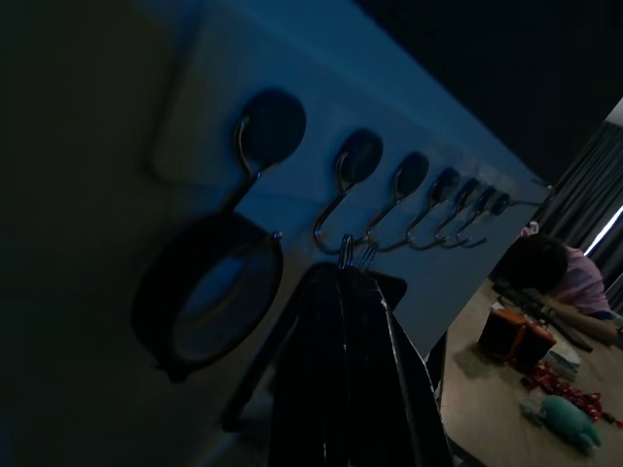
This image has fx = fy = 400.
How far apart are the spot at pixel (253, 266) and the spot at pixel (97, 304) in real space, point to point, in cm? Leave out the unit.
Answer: 3.8
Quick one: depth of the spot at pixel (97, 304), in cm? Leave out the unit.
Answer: 9.6
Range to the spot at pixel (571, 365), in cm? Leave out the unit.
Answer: 93.5
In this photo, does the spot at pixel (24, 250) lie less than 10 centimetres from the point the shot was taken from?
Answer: Yes.
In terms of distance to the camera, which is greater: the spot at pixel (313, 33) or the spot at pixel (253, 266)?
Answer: spot at pixel (253, 266)
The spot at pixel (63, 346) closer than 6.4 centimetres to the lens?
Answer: No.
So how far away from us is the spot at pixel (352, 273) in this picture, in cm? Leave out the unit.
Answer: 10.0
